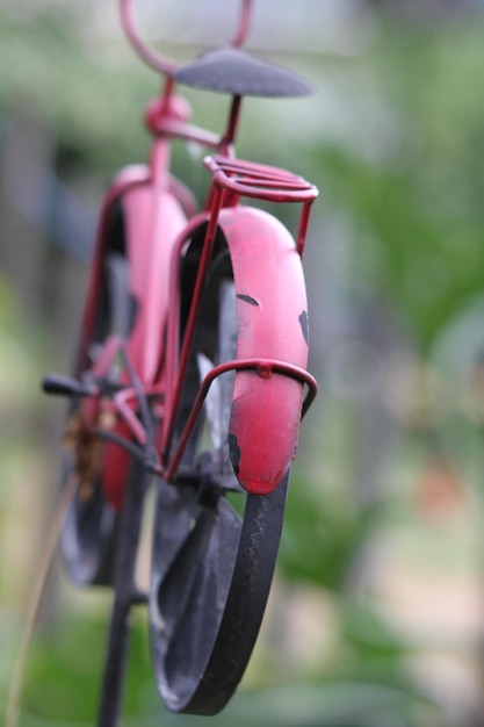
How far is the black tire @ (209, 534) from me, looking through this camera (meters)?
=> 0.525
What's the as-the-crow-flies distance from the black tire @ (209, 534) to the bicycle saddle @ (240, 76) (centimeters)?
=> 15.1
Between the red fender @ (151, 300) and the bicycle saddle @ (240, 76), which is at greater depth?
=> red fender
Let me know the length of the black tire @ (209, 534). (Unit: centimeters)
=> 15.4
